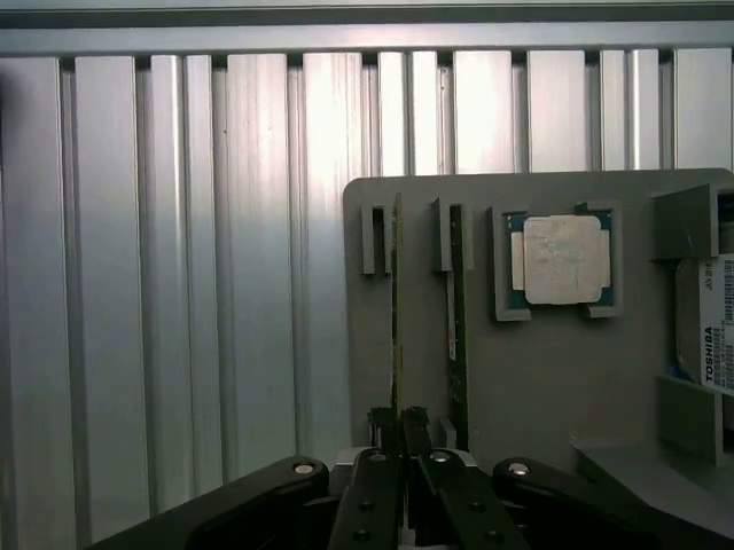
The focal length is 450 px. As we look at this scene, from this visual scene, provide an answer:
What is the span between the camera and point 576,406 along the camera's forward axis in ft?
0.77

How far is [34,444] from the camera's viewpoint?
23.7 cm

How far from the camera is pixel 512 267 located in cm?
22.4

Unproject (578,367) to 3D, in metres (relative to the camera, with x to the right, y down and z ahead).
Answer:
(0.111, 0.045, 0.235)

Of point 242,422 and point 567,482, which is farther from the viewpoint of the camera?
point 242,422

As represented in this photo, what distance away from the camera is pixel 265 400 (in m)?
0.24

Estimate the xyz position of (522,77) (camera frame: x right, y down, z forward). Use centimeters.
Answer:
(8.5, -11.0, 24.3)

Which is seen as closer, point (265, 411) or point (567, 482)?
point (567, 482)

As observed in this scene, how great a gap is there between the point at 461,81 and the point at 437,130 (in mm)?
29

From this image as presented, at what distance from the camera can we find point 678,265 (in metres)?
0.23

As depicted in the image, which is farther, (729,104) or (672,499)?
(729,104)

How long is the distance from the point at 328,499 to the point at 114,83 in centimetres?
24.1

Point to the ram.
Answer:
(397, 297)

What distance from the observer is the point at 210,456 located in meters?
0.24

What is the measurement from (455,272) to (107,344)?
0.18 m

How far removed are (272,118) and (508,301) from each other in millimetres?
155

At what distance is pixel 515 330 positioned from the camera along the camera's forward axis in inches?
9.23

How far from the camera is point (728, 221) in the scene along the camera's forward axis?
19.9cm
